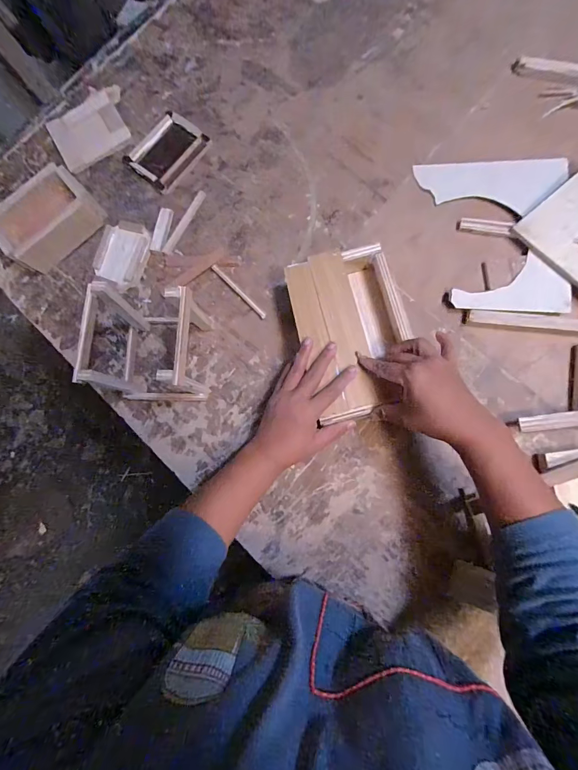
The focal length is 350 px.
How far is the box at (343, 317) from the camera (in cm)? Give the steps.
Edges: (324, 252), (366, 416)
Actual size ≈ 22.7 cm
Size in the image = √((366 - 324)² + (416 - 252)²) = 169 px
Depth = focal length · actual size / size in the image = 350 · 22.7 / 169 = 47.0 cm
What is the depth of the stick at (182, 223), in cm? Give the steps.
Edges: (203, 191), (165, 254)
Actual size ≈ 11.6 cm
Size in the image = √((203 - 165)² + (254 - 191)²) = 74 px
Depth = focal length · actual size / size in the image = 350 · 11.6 / 74 = 54.9 cm
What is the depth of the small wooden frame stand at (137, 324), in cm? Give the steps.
Edges: (79, 327), (211, 327)
Actual size ≈ 17.5 cm
Size in the image = 211 - 79 = 132 px
Depth = focal length · actual size / size in the image = 350 · 17.5 / 132 = 46.4 cm
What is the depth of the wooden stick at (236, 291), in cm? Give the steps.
Edges: (212, 265), (265, 318)
Actual size ≈ 11.3 cm
Size in the image = √((265 - 212)² + (318 - 265)²) = 75 px
Depth = focal length · actual size / size in the image = 350 · 11.3 / 75 = 52.7 cm
